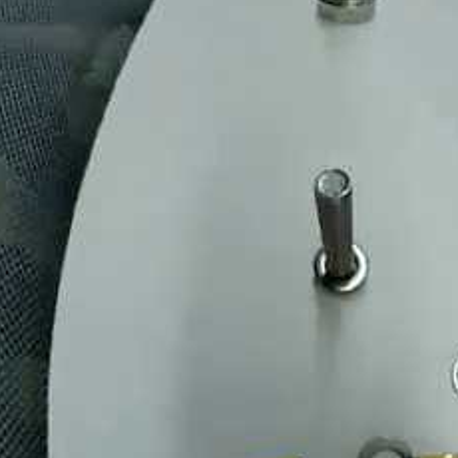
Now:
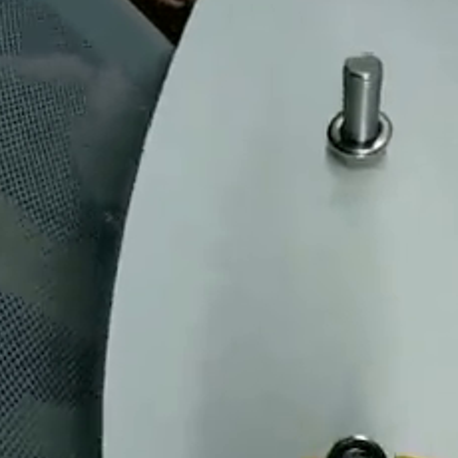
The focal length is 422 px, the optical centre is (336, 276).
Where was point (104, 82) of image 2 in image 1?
out of view
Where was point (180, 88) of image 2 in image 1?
out of view
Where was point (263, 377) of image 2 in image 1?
[242, 204]
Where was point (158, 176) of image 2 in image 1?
[147, 52]
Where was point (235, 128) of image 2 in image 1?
[226, 10]
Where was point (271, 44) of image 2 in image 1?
out of view
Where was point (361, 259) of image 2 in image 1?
[352, 93]
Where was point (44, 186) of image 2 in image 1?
[34, 64]
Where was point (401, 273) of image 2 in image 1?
[396, 104]
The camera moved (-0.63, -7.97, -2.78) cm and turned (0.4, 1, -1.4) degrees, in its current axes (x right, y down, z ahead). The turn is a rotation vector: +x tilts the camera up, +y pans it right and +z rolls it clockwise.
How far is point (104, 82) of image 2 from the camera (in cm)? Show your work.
Same point in image 1: out of view, so can't triangulate
Depth by eye: about 25.1 cm
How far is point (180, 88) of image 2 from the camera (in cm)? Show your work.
Same point in image 1: out of view, so can't triangulate
Depth by eye: about 28.0 cm
